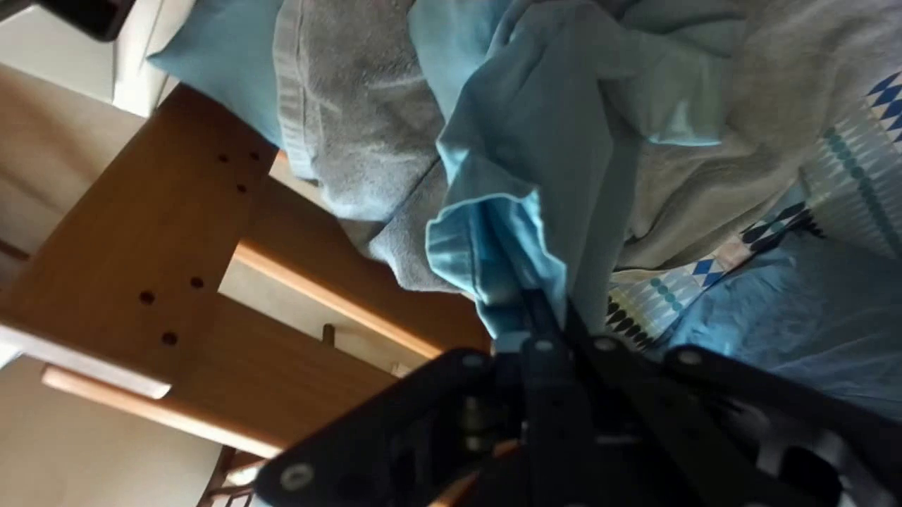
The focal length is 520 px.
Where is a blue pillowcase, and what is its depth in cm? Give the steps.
Position in the image: (217, 53)
Edge pixels: (167, 73), (275, 73)
Size in pixels = 275 - 167 = 108 px
True size: about 10.2 cm
Depth = focal length * true size / size in pixels = 520 * 10.2 / 108 = 49.1 cm
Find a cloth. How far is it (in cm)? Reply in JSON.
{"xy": [800, 315], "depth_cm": 82.4}
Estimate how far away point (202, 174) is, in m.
0.584
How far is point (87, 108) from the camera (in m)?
1.396
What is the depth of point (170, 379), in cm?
43.6
